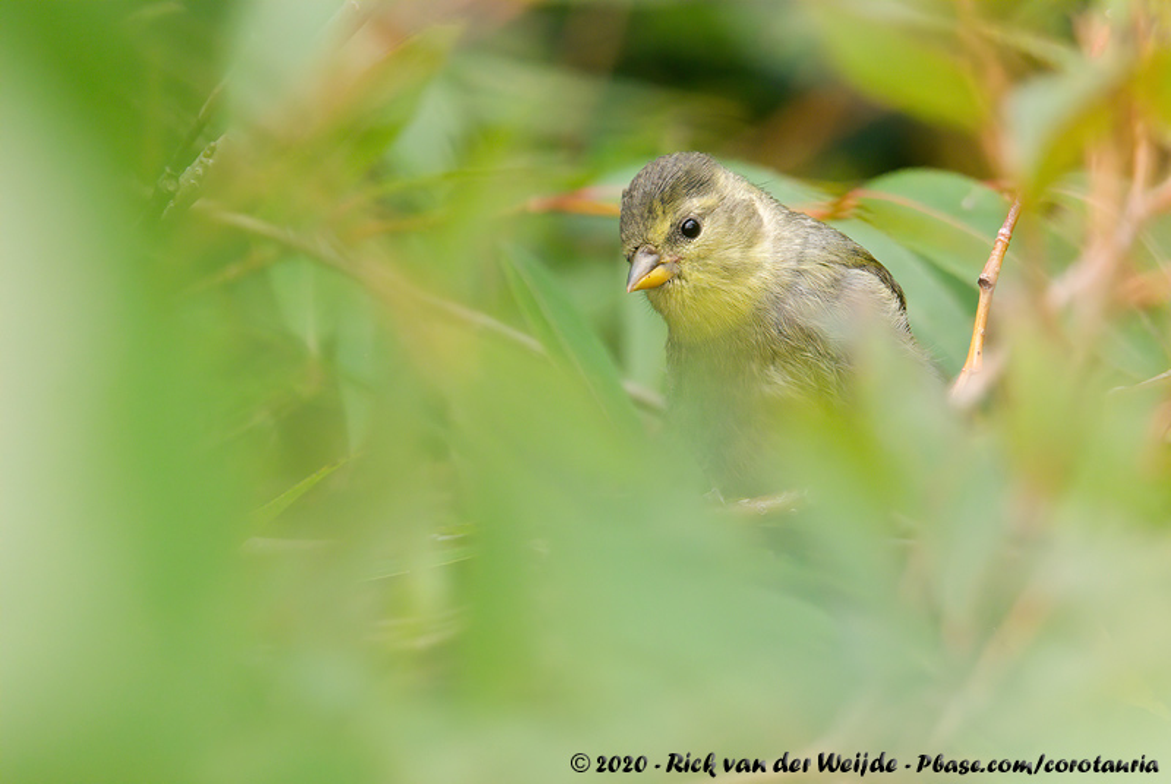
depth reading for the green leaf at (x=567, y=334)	0.18 m
